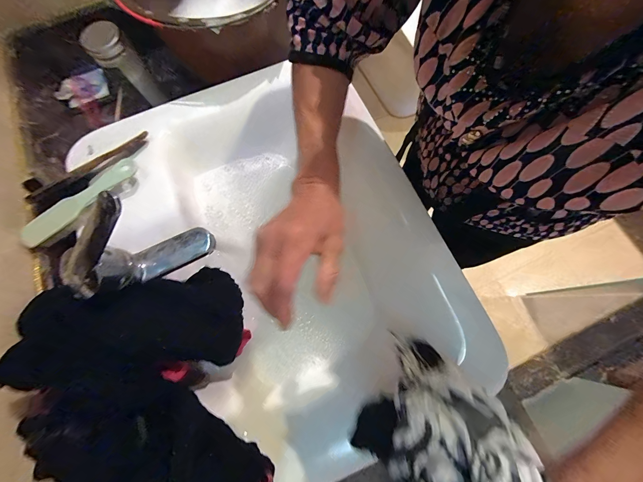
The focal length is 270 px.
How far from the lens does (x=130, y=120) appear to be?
38.5cm

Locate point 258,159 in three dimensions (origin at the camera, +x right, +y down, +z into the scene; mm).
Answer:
(-107, -139, 463)

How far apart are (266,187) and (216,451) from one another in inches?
13.65

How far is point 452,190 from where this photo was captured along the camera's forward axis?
404mm

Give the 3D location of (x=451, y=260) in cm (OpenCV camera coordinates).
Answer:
(16.3, 2.4, 34.0)

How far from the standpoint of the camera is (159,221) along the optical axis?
1.272ft

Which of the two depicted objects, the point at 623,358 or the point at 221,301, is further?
the point at 623,358

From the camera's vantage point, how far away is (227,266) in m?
0.407

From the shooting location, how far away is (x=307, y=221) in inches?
8.70

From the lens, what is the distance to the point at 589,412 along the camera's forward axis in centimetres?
77.1

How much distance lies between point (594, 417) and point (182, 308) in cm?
110.7

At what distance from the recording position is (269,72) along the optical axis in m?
0.412

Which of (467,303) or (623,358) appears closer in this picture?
(467,303)

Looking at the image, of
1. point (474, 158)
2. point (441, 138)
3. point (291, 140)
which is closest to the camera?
point (474, 158)

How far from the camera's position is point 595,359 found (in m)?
0.862

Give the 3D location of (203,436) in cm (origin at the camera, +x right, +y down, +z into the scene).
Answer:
(-10.8, 17.9, 24.9)

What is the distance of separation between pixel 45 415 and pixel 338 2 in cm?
41.7

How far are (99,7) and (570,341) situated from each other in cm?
146.0

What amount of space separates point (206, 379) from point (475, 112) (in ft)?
1.196

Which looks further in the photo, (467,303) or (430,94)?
(467,303)

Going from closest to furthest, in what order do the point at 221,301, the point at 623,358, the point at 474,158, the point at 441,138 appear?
the point at 474,158 < the point at 221,301 < the point at 441,138 < the point at 623,358

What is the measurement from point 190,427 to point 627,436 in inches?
13.32

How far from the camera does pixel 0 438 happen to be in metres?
0.242
